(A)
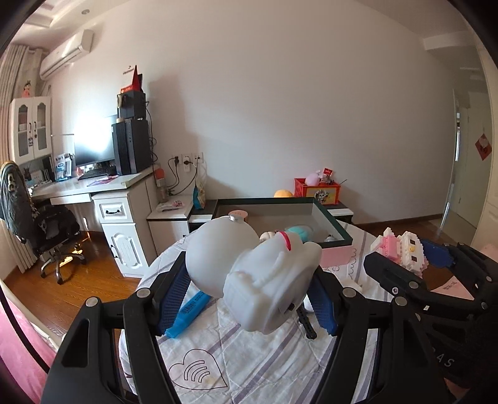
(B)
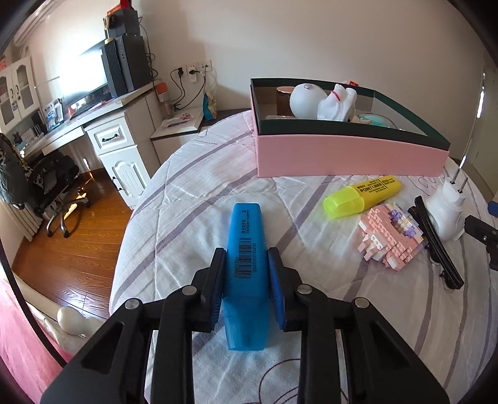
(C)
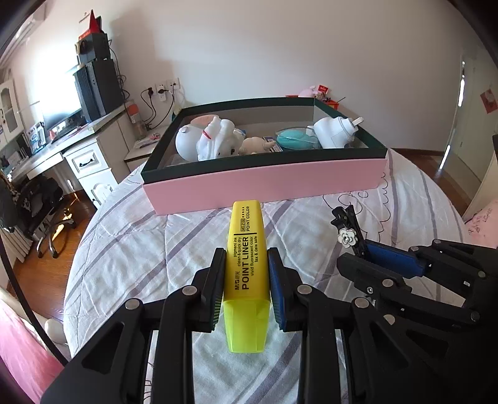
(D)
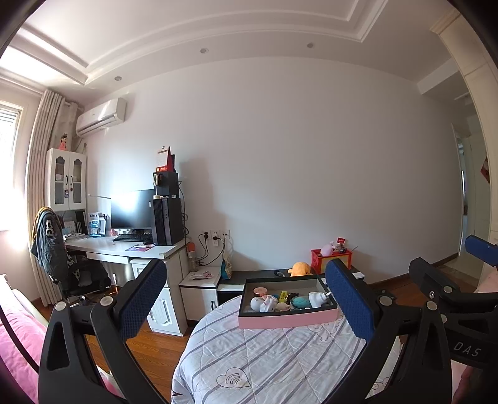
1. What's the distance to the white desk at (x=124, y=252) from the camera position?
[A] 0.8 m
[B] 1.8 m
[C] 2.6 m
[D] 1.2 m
D
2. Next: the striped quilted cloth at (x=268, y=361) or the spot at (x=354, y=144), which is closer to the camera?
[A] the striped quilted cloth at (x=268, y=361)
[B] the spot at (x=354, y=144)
A
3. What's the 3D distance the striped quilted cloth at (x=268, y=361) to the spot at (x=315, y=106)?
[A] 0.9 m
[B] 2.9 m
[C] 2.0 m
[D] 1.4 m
C
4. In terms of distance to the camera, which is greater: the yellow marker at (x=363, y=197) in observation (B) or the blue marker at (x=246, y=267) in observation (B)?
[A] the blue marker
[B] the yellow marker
B
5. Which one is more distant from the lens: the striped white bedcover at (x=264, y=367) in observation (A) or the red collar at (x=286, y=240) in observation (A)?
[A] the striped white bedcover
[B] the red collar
A
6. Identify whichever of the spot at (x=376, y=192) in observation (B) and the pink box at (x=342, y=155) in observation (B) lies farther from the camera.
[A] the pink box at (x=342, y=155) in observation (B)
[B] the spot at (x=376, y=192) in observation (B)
A
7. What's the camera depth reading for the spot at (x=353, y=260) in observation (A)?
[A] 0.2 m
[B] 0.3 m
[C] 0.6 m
B
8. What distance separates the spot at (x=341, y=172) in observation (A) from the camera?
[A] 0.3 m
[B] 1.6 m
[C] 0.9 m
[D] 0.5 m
B
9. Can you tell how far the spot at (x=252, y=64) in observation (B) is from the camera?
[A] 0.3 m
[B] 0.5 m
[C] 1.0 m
C
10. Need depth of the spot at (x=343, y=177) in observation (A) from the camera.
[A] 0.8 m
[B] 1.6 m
B
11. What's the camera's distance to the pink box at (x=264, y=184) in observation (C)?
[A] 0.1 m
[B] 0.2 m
B
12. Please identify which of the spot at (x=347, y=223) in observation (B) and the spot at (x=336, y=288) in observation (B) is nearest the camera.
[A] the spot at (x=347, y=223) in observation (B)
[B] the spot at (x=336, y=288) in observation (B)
B
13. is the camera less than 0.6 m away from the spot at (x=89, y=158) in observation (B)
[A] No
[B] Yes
A
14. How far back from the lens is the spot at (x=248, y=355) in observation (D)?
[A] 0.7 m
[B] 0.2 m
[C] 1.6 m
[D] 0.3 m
D
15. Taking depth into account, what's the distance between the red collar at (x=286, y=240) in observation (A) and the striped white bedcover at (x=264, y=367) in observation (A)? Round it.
0.2 m
